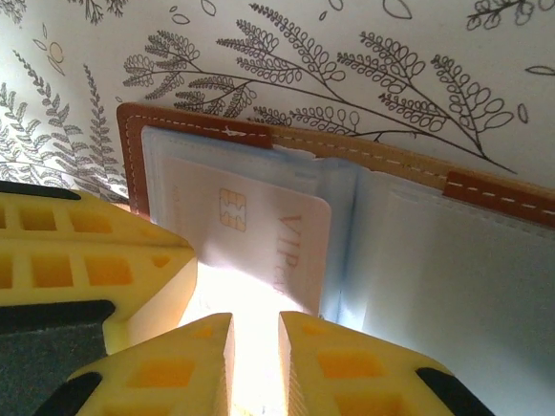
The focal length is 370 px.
### How far left or right should I steer the arm to line up with the open reddish-brown leather card holder at pixel (x=182, y=125)?
It's 2.2cm left.

### You're looking through the wrist camera. How would you move to aim straight at the pale chip-bearing plastic credit card at pixel (x=259, y=235)?
Shift it 0.1cm right and 1.7cm up.

### How far does the hand have to reach forward to get level with the open reddish-brown leather card holder at pixel (x=182, y=125)?
I'd say 4.2cm.

### How far must I push the gripper forward so the fingertips line up with the pale chip-bearing plastic credit card at pixel (x=259, y=235)?
It's 1.6cm.

